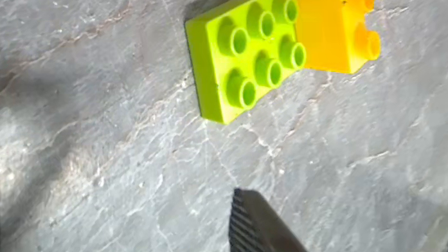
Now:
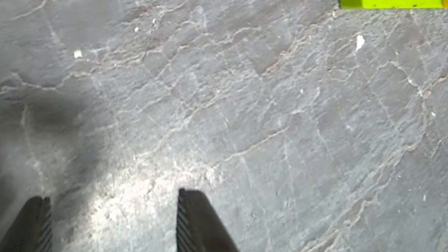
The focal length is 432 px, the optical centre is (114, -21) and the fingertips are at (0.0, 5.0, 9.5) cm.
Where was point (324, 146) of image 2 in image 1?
[164, 243]
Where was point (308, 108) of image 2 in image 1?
[148, 204]
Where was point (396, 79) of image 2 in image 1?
[247, 144]
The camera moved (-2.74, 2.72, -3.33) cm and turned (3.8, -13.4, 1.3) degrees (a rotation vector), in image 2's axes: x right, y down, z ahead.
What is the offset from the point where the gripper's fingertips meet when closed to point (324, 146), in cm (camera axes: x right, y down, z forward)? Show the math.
Match in image 1: (164, 243)
Lens distortion: small
Corrected for the turn = (164, 243) rotated by (-3.8, 13.4, -1.3) degrees = (283, 299)
Shift in y = 299 - 146 = 153 px
Pixels from centre = 299 - (-21) = 320 px
Depth = (focal length * move down - pixels from centre * move ahead) / shift = (432 * 2.72 - 320 * (-3.33)) / 153 = (1175.04 - (-1065.6)) / 153 = 2240.64 / 153 = 14.6 cm
Right of the camera: about 7.2 cm
Down from the camera: about 5.3 cm
Offset = (right, down, depth) - fingertips = (7.2, 5.3, 14.6) - (0.0, 5.0, 9.5) = (7.2, 0.3, 5.1) cm
Between the fingers? no
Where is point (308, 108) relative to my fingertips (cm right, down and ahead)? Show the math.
Match in image 1: (148, 204)
Lens distortion: small
Corrected for the turn = (148, 204) rotated by (-3.8, 13.4, -1.3) degrees = (263, 252)
Shift in y = 252 - 108 = 144 px
Pixels from centre = 252 - (-21) = 273 px
Depth = (focal length * move down - pixels from centre * move ahead) / shift = (432 * 2.72 - 273 * (-3.33)) / 144 = (1175.04 - (-909.09)) / 144 = 2084.13 / 144 = 14.5 cm
Right of the camera: about 6.5 cm
Down from the camera: about 4.1 cm
Offset = (right, down, depth) - fingertips = (6.5, 4.1, 14.5) - (0.0, 5.0, 9.5) = (6.5, -0.9, 5.0) cm
Between the fingers? no
